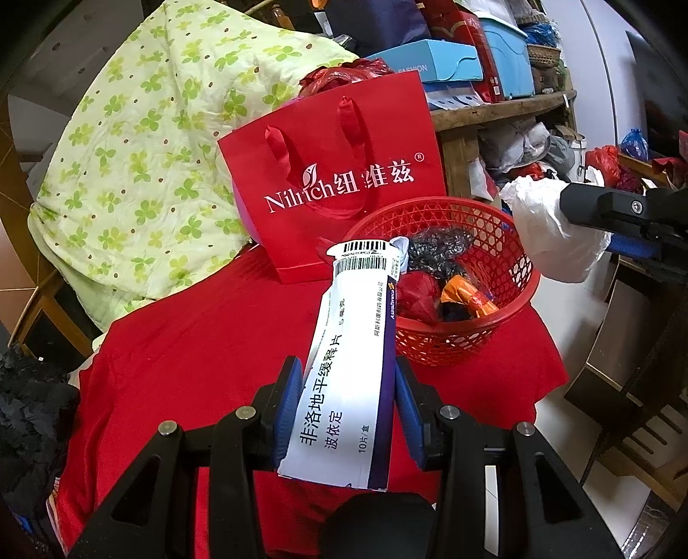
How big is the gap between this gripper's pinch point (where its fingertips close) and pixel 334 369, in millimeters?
22

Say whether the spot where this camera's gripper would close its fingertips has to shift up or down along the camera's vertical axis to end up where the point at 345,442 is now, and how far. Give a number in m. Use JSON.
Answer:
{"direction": "down", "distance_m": 0.020}

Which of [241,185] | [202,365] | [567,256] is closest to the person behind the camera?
[567,256]

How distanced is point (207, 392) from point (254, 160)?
0.416 metres

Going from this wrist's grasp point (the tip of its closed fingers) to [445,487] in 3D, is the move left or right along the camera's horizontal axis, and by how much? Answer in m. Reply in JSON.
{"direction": "right", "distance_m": 0.026}

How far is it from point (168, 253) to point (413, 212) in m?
0.920

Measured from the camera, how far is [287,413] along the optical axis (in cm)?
8.8

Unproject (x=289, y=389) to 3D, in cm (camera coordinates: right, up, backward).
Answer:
(-2.0, -3.6, -9.4)

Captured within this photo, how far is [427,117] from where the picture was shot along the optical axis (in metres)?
0.294

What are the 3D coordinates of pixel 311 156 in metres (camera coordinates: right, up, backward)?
(-0.050, 0.215, -0.370)

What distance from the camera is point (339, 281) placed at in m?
0.136

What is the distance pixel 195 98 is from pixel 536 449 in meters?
1.027

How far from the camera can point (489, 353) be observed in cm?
31.8

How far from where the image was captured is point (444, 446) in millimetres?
66

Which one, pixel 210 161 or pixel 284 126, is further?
pixel 210 161

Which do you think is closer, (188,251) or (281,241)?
(281,241)

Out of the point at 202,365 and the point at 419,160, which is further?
the point at 202,365

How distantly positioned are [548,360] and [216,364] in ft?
1.945

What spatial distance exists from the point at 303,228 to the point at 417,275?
282mm

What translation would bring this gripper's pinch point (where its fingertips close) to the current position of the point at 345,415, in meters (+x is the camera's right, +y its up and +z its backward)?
(0.001, -0.012, 0.037)

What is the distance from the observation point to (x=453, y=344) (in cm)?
25.5

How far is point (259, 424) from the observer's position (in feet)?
0.245

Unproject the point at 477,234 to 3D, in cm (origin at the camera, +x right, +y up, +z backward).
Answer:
(19.7, 8.9, -34.5)

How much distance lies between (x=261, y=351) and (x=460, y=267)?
346mm

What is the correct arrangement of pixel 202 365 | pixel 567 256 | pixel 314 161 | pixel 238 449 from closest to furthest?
1. pixel 238 449
2. pixel 567 256
3. pixel 314 161
4. pixel 202 365

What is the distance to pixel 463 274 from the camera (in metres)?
0.286

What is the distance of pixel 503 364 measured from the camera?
30.7cm
